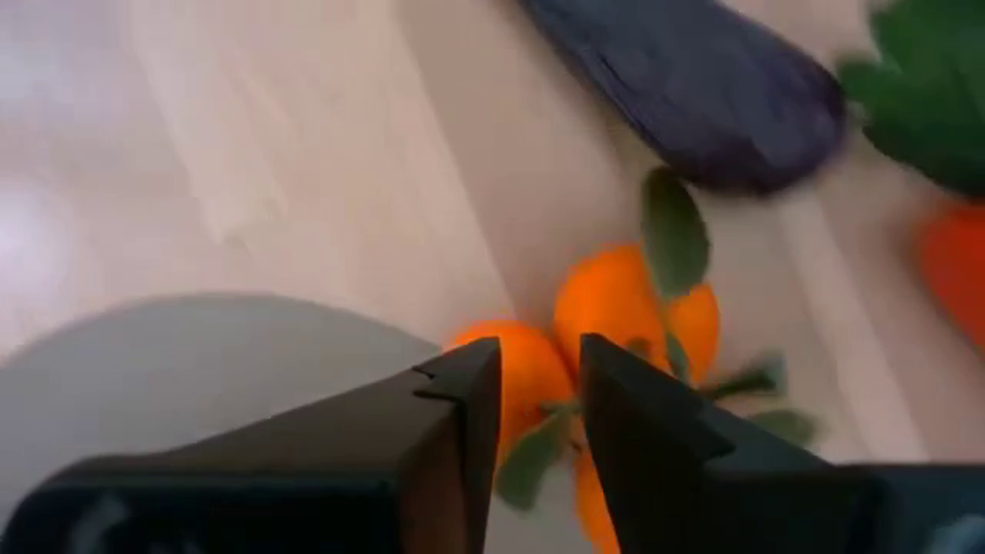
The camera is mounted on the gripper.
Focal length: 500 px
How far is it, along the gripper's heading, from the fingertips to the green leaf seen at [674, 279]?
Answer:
roughly 1.2in
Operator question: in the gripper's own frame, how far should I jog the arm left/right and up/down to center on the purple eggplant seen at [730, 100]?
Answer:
1.8in right, 2.1in up
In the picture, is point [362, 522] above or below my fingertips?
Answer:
below
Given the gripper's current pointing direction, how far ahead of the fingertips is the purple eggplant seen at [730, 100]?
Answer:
roughly 1.0in
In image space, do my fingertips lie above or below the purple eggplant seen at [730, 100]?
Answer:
below
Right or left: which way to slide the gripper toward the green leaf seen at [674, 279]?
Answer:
right
